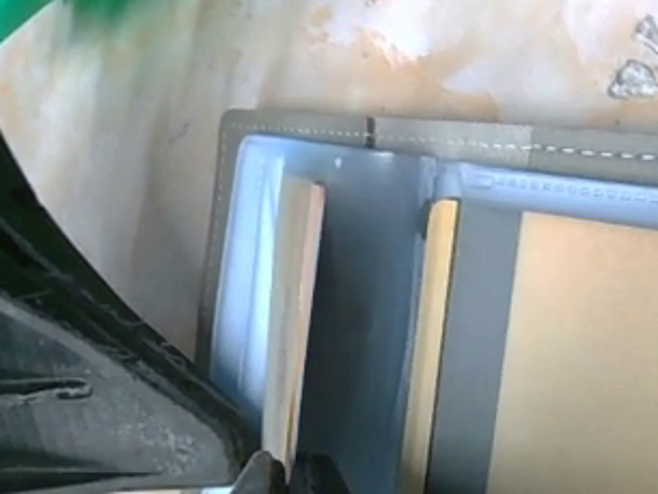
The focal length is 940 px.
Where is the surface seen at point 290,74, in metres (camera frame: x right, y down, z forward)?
(-0.009, -0.038, 0.211)

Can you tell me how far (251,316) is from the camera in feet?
0.62

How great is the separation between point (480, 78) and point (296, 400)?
0.06 metres

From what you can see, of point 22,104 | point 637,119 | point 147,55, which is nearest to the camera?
point 637,119

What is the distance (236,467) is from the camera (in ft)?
0.61

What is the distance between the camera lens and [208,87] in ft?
0.79

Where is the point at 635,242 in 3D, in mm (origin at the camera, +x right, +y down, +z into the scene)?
(36, 0, 112)

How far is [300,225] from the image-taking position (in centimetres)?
16.9

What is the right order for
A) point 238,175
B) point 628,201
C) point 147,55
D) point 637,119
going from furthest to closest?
point 147,55
point 238,175
point 637,119
point 628,201

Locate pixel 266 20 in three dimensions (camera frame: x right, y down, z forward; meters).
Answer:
(-0.015, -0.052, 0.222)

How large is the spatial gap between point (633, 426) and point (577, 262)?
0.02 m

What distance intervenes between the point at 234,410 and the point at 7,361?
0.05 meters

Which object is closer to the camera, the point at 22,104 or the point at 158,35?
the point at 158,35

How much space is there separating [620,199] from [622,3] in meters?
0.04

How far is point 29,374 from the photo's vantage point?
0.20 metres

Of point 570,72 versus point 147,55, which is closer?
point 570,72

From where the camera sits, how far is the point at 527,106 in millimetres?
154

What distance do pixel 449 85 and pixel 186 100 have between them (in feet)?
0.33

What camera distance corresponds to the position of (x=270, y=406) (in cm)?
17.7

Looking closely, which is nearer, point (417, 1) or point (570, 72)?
point (570, 72)

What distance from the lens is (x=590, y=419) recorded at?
114mm

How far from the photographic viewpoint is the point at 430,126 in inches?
6.62

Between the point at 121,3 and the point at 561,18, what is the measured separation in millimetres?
175
